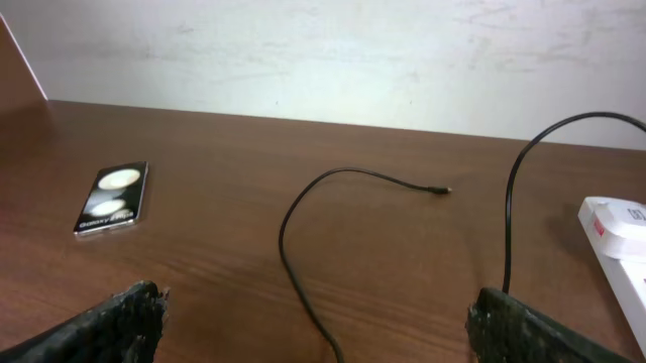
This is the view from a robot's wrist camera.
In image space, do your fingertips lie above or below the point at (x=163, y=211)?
below

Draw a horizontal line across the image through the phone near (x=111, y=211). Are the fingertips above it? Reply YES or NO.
NO

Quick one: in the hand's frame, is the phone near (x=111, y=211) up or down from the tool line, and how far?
136 mm down

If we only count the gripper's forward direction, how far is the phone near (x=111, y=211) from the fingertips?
287 mm

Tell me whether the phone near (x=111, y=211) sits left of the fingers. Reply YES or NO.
YES

